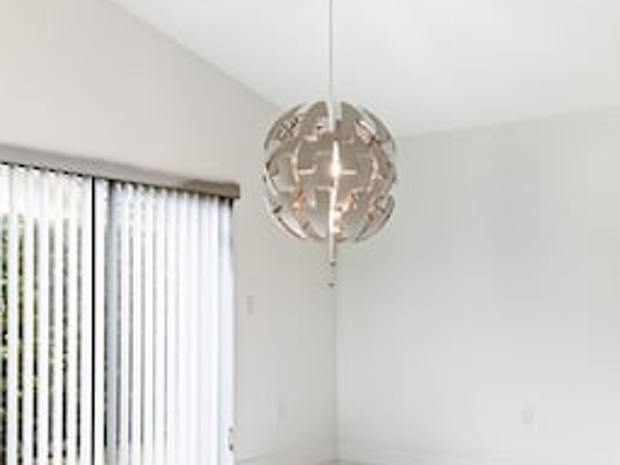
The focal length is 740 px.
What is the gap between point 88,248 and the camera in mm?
4694

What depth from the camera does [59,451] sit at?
175 inches

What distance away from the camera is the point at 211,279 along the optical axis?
208 inches

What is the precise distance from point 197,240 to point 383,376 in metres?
1.74

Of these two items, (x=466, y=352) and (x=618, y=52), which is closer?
(x=618, y=52)

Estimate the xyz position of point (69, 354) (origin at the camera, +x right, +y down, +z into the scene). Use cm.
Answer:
(-131, 71, 452)

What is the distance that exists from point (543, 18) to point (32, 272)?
3.07 m

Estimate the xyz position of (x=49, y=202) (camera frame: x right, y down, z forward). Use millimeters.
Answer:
(-1378, -140, 4544)

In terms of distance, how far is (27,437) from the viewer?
14.1 feet

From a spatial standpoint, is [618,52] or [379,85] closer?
[618,52]

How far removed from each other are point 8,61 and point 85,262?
3.69 ft

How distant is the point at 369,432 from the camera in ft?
19.0

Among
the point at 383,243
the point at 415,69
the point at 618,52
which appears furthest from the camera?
the point at 383,243

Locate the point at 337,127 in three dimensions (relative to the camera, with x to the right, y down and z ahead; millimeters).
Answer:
(133, -416, 3083)

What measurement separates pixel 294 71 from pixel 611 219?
2.32 metres

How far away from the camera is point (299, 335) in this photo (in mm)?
5762

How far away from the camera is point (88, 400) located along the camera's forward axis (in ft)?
15.1

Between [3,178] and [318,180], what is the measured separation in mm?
2060

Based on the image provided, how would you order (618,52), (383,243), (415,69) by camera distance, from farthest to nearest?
(383,243) > (415,69) > (618,52)

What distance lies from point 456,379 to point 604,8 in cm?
279

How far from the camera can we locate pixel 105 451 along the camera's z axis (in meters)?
4.67

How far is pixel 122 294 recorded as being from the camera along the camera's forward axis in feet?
15.8

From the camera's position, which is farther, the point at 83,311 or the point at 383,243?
the point at 383,243
